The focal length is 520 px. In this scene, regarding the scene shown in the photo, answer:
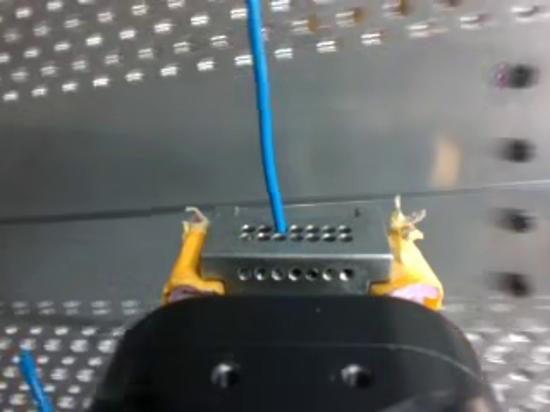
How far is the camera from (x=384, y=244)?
0.377 feet

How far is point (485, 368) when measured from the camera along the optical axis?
24.1cm

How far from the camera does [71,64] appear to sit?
28.2cm

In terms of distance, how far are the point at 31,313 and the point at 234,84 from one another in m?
0.195

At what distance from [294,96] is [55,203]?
0.155 m

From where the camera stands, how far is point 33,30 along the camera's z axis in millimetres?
286

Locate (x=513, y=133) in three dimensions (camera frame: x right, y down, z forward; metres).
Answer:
(0.100, -0.031, 0.216)

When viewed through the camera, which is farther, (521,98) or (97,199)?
(97,199)

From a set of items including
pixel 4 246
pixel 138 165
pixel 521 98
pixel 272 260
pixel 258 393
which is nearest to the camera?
pixel 258 393

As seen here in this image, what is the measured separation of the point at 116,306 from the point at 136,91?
0.123m

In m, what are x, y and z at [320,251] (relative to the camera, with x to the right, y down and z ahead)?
(0.010, 0.010, 0.114)

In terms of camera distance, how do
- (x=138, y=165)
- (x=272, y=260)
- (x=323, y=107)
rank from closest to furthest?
1. (x=272, y=260)
2. (x=323, y=107)
3. (x=138, y=165)

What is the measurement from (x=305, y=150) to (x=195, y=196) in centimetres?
6.5

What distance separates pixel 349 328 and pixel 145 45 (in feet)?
0.740

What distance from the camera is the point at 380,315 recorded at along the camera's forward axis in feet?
0.274

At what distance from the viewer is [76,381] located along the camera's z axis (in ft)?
1.064

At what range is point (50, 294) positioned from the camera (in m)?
0.319

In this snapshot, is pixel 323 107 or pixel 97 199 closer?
pixel 323 107

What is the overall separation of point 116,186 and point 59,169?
3.7cm

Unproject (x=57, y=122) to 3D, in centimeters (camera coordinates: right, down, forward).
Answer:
(-12.0, -4.6, 29.3)

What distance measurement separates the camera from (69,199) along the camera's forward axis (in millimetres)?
300

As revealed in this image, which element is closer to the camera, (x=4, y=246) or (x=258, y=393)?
(x=258, y=393)

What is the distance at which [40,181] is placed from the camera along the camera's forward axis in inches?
11.98
